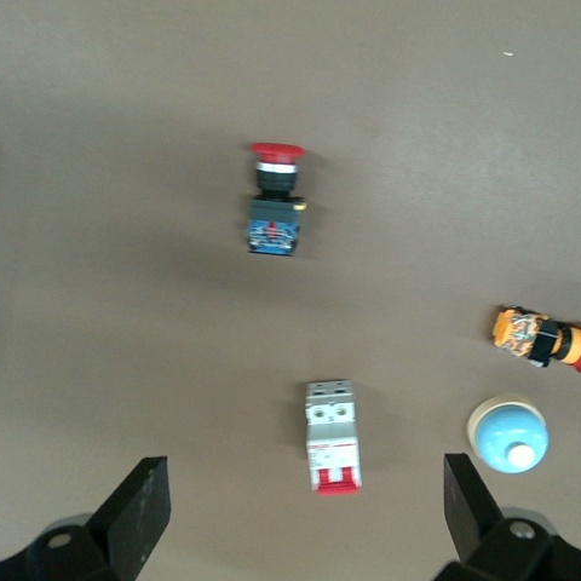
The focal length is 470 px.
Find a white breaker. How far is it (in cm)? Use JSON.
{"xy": [329, 408], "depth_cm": 36.1}
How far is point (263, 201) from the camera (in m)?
0.331
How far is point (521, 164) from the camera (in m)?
0.352
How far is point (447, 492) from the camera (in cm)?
14.5
